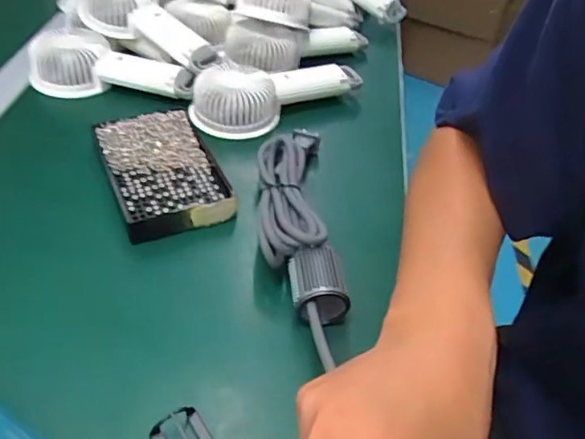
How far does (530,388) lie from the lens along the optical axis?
38.5 centimetres

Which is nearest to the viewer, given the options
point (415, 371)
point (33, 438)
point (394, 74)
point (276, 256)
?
point (415, 371)

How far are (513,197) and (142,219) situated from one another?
0.270 m

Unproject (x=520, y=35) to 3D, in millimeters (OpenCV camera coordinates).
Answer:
(128, -103, 307)

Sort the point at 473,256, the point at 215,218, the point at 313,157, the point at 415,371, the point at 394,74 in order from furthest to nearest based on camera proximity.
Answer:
the point at 394,74 → the point at 313,157 → the point at 215,218 → the point at 473,256 → the point at 415,371

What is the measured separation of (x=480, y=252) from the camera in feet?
1.063

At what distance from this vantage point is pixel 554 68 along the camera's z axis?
276mm

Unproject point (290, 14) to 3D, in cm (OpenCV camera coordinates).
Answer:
(-0.2, -22.3, 58.7)

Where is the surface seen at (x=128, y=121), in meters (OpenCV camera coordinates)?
(-0.148, -0.089, 0.488)

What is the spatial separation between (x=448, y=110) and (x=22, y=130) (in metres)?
0.390

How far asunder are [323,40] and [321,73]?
88 millimetres

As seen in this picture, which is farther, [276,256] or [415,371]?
[276,256]

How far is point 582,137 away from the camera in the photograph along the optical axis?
10.92 inches

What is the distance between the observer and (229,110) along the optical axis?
1.711ft

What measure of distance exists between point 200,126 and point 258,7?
0.490 feet

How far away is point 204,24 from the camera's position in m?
0.612

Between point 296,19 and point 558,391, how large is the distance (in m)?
0.441

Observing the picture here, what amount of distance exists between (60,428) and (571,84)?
33.5 cm

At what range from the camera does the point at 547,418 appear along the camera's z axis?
14.91 inches

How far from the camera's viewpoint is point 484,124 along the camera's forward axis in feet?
1.105

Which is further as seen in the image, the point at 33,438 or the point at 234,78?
the point at 234,78

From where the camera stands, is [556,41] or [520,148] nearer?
[556,41]

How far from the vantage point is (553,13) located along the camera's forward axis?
0.887 feet
